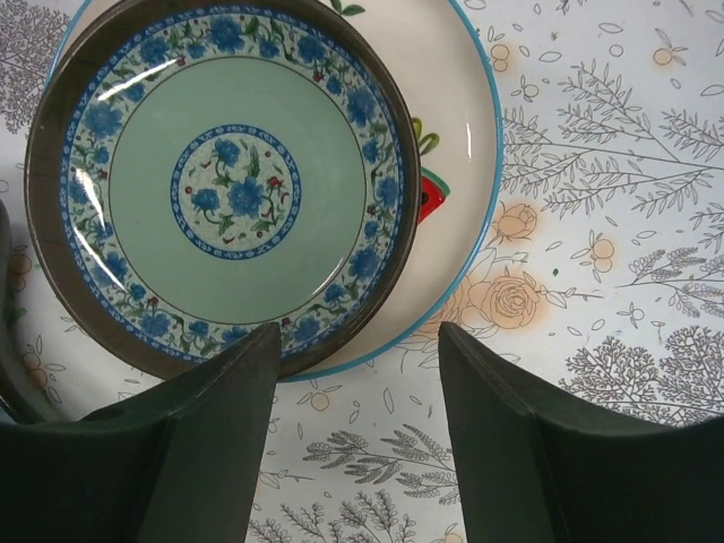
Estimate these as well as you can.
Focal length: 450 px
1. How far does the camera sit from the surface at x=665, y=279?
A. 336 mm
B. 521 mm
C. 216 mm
C.
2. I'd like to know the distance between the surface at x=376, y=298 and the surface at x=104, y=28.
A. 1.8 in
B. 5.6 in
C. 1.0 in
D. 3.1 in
B.
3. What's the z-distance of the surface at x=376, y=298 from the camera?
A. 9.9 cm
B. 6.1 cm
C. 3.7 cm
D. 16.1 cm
D.
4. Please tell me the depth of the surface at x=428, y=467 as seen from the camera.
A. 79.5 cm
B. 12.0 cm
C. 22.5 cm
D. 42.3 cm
C.
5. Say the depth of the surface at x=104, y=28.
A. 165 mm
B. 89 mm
A.
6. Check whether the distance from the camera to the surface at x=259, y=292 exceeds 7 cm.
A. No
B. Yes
B.
